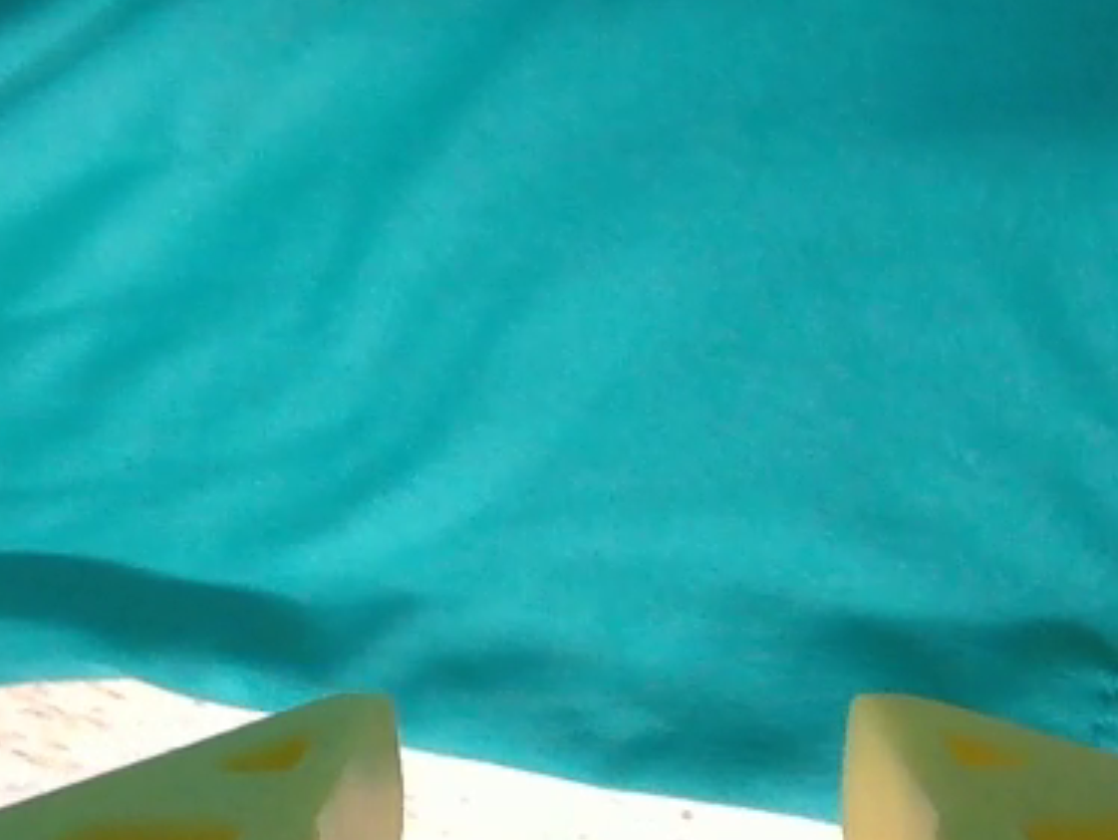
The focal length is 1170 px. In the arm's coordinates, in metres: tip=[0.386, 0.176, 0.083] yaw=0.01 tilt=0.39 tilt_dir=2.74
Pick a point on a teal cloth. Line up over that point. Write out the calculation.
Teal cloth: at (614, 177)
Spot straight below the gripper: (793, 440)
Error right in the picture ≈ -0.024 m
Error up in the picture ≈ 0.033 m
Picture right, in the arm's axes = (cos(yaw), sin(yaw)) = (cos(0.01), sin(0.01)) = (1.000, 0.010)
Picture up, in the arm's axes = (-sin(yaw), cos(yaw)) = (-0.010, 1.000)
Move = error right × picture right + error up × picture up = -0.024 × (1.000, 0.010) + 0.033 × (-0.010, 1.000) = (-0.024, 0.033) m
New position = tip + move = (0.386, 0.176) + (-0.024, 0.033) = (0.362, 0.209) m
Length of the move = √((-0.024)² + 0.033²) = 0.041 m
Already lined up (within 0.02 m)? 0.041 ≥ 0.02, so no
